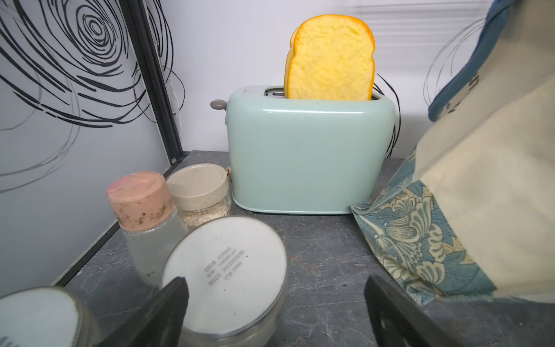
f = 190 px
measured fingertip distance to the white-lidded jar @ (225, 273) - 5 centimetres
